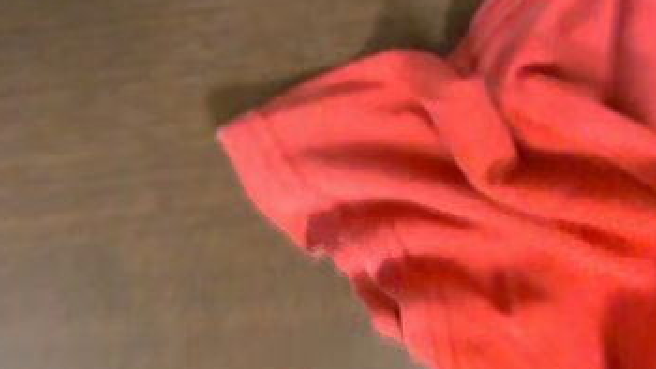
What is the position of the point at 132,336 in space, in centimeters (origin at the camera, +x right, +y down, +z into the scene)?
(-7.1, 5.5, 22.2)

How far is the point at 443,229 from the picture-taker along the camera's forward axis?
209 mm

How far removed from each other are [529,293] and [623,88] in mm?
76

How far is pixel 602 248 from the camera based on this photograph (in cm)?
20.3

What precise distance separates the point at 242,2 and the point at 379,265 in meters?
0.103

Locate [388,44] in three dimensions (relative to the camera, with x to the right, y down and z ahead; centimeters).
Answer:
(2.1, -4.9, 21.1)

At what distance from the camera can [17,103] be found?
0.727ft

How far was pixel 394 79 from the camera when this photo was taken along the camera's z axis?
20.8 centimetres

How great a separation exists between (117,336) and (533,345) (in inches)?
5.84

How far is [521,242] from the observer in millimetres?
207

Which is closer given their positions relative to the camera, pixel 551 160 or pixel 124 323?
pixel 551 160

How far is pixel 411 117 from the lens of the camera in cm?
20.8

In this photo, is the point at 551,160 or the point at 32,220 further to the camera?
the point at 32,220

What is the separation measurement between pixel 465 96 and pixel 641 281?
0.289 feet

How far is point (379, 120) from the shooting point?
8.24 inches

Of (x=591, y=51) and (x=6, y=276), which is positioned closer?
(x=591, y=51)

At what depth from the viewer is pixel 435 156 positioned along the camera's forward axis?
20.8 centimetres

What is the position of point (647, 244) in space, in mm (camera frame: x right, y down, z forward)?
(108, 20, 201)

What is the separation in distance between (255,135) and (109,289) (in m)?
0.078

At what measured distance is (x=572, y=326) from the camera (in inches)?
8.15

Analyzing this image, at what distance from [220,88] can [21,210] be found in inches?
3.36
